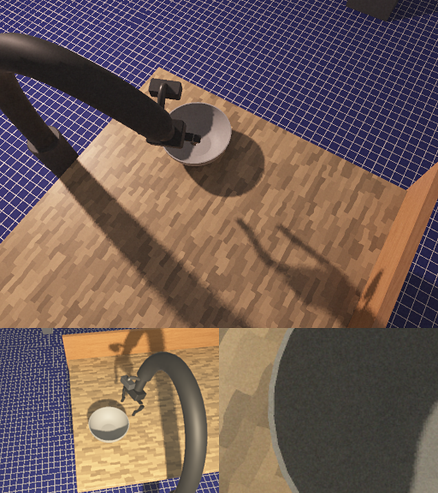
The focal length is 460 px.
Say how far the point at (418, 335) is from the point at (390, 412).
a) 0.027 m
b) 0.219 m
c) 0.108 m
d) 0.054 m
Answer:
d
Judge whether the point at (219, 423) lies more than 0.1 m away from the camera.
a) Yes
b) No
Answer:
a
Would you say the point at (418, 335) lies more than 0.64 m from where the camera is?
a) Yes
b) No
Answer:
b
From the point at (256, 477), how far is the point at (219, 423)?
a) 0.046 m
b) 0.195 m
c) 0.094 m
Answer:
a
